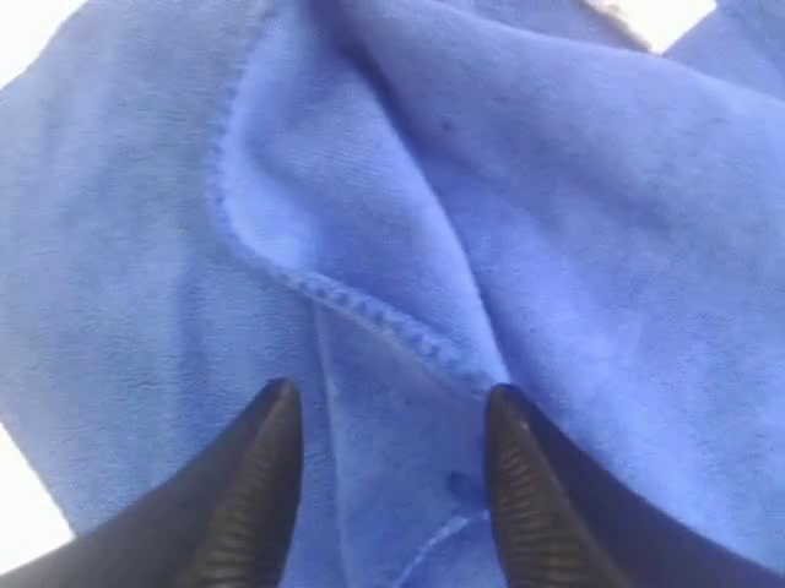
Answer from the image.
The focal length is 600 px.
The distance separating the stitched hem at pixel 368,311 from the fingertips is 3.2 centimetres.
